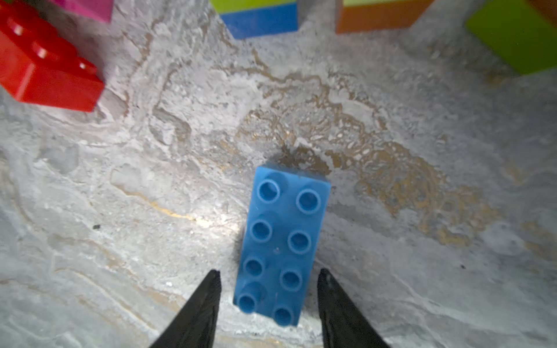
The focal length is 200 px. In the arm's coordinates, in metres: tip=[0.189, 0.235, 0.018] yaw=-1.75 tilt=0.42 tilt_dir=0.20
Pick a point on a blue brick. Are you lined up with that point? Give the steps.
Blue brick: pixel (283, 241)
Spot straight below the gripper: (271, 281)
Gap right in the image ≈ 0.007 m
Gap up in the image ≈ 0.024 m
Image right, in the arm's axes = (cos(yaw), sin(yaw)) = (cos(-1.75), sin(-1.75)) = (-0.178, -0.984)
Image up, in the arm's axes = (-sin(yaw), cos(yaw)) = (0.984, -0.178)
Move = gap right × image right + gap up × image up = 0.007 × (-0.178, -0.984) + 0.024 × (0.984, -0.178) = (0.022, -0.011) m
Goal = tip + move = (0.189, 0.235) + (0.022, -0.011) = (0.211, 0.224) m
Length of the move = √(0.022² + (-0.011)²) = 0.025 m
Lined up (within 0.02 m)? 0.025 ≥ 0.02, so no
